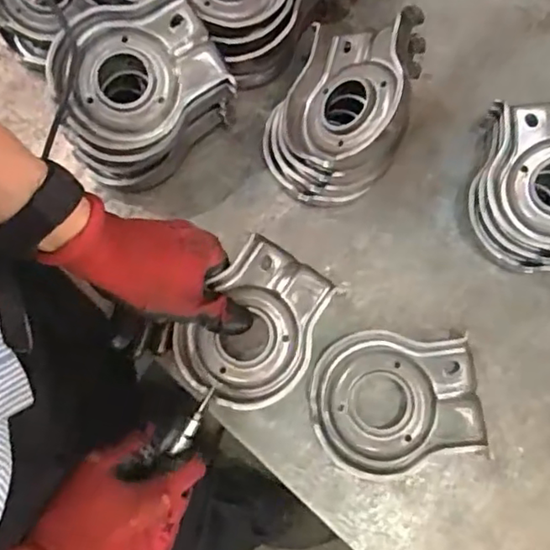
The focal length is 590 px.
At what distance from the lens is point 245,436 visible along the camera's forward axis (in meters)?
0.458

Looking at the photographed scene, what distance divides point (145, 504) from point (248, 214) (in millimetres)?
230

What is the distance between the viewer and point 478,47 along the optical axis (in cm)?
54.1

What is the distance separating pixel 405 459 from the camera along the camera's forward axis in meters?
0.432

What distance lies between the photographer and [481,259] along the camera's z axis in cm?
48.1

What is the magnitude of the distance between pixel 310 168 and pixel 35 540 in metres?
0.312

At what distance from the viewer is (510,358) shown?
0.462m

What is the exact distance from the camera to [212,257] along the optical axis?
427 millimetres

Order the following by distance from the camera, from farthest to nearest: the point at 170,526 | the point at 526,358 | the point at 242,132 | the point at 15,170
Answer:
the point at 242,132
the point at 526,358
the point at 170,526
the point at 15,170

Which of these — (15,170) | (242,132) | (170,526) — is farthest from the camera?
(242,132)

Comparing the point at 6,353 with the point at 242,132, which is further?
the point at 242,132

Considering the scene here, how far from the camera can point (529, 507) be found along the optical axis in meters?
0.434

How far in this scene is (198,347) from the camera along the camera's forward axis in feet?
1.507

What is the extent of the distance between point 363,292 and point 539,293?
142 mm

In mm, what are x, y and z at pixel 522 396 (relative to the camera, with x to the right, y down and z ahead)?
(190, 93, 455)

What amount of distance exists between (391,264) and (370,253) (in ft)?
0.064

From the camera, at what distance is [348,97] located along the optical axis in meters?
0.472

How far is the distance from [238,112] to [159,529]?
342 millimetres

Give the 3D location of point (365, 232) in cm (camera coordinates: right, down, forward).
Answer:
(7.6, -3.6, 49.3)

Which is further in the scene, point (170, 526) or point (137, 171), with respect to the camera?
point (137, 171)

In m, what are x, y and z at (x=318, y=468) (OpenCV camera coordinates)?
(0.033, 0.143, 0.449)

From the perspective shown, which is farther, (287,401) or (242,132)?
(242,132)

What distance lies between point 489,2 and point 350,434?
1.398ft
